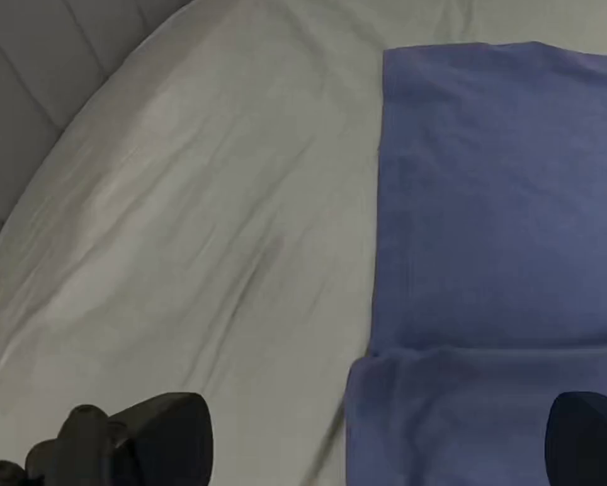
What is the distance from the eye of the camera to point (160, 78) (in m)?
0.433

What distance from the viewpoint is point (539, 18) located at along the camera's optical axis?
0.291 meters

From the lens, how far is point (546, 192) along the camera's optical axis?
0.183m

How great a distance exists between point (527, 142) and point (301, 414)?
223 mm

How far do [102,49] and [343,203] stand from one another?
22.95 inches

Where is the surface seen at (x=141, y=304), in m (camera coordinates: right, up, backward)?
(-0.113, -0.041, -0.233)

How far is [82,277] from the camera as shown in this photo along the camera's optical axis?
26.9 centimetres

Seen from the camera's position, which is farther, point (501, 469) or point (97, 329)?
point (97, 329)

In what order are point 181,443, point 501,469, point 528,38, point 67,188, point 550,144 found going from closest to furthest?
point 181,443 < point 501,469 < point 550,144 < point 528,38 < point 67,188

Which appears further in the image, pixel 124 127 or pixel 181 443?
pixel 124 127

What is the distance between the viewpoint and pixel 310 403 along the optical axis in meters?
0.167

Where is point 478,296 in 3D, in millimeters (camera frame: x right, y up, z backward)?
(88, -28, -166)

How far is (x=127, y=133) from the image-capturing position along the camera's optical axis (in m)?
0.373

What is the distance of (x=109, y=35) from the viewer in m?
0.529

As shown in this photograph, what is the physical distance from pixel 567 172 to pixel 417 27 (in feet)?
0.791

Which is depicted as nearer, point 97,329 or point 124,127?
point 97,329

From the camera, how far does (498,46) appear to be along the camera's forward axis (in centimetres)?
26.8

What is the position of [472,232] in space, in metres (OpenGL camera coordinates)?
(0.094, 0.006, -0.185)

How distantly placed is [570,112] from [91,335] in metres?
0.397

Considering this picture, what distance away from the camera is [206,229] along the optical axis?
0.250 m

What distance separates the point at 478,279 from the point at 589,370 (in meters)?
0.075

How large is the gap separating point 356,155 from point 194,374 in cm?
17.6

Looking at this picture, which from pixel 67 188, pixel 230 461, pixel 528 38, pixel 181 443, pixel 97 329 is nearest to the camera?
pixel 181 443
